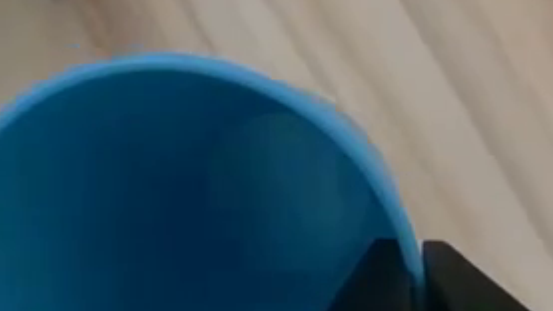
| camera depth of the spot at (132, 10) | 33.9 cm |
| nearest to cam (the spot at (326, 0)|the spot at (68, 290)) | the spot at (68, 290) |
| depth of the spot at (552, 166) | 30.7 cm |
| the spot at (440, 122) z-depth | 31.6 cm |
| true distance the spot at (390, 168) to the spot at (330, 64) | 6.0 cm |
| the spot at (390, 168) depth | 31.8 cm |
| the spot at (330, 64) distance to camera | 32.4 cm |
